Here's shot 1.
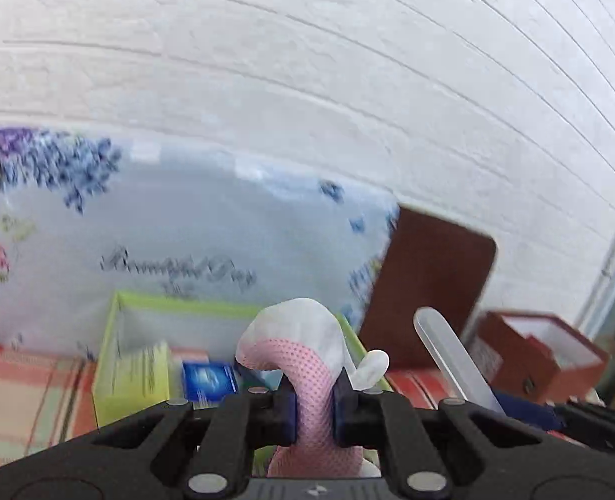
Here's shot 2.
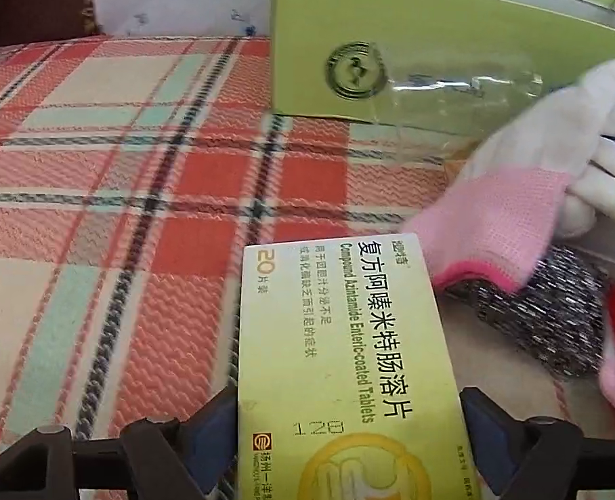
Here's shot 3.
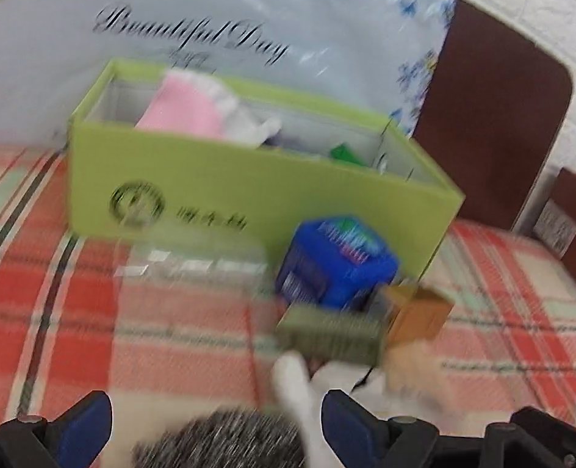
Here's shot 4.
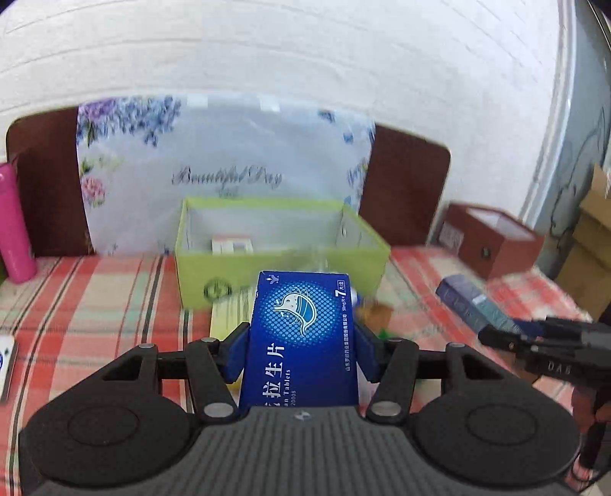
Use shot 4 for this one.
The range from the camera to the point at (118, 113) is 30.3 cm.
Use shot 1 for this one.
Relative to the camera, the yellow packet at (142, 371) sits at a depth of 34.0 cm.
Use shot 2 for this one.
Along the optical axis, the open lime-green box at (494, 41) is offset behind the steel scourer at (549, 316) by 7.6 cm.
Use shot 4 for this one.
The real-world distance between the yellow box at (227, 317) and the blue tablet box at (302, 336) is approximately 20.3 cm.
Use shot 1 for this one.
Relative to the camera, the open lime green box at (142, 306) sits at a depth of 37.8 cm.
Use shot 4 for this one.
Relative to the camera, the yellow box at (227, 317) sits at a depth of 31.1 cm.
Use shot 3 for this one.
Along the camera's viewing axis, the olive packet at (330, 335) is 25.2 cm out.
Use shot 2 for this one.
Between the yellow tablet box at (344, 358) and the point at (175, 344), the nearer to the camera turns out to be the yellow tablet box at (344, 358).
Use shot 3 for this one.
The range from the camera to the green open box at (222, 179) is 28.3 cm.
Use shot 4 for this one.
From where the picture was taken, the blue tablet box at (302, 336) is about 12.8 cm away.
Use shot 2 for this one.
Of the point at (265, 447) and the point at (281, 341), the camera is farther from the point at (281, 341).
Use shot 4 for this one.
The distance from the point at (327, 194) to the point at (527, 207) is 77.5 cm.
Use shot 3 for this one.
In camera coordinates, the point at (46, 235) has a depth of 28.1 cm.
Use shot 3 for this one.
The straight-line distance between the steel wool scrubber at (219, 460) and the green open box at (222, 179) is 17.3 cm.
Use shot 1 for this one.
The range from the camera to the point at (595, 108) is 51.9 cm.
